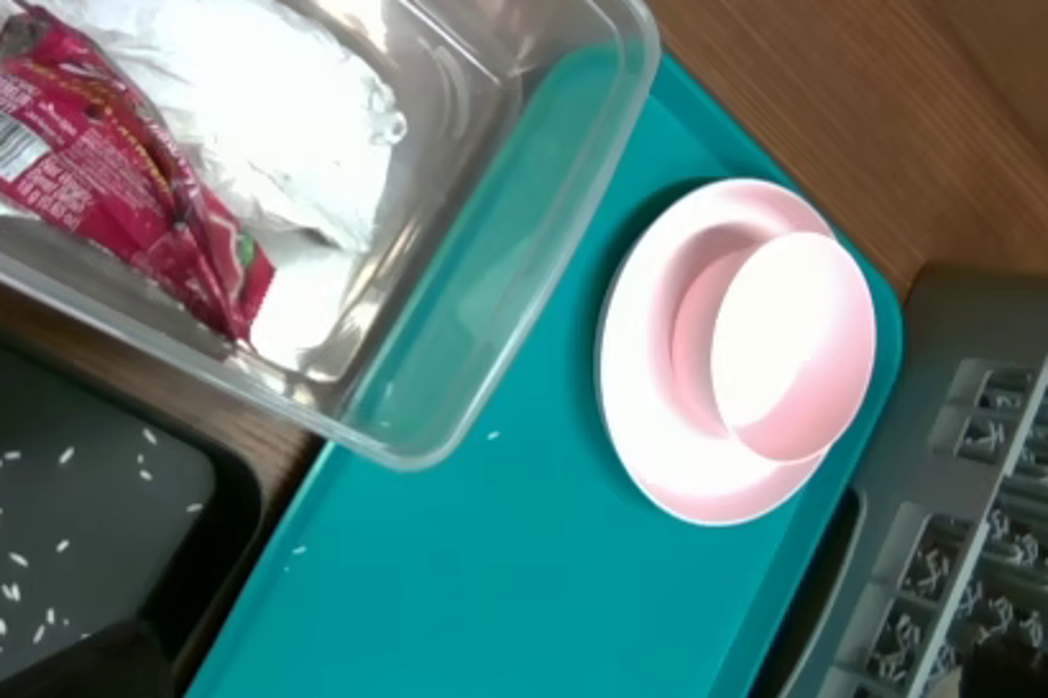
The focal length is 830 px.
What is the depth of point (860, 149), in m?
0.513
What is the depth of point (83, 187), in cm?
26.1
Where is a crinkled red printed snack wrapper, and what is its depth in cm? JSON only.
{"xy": [62, 139], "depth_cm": 25.0}
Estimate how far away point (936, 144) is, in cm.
55.1
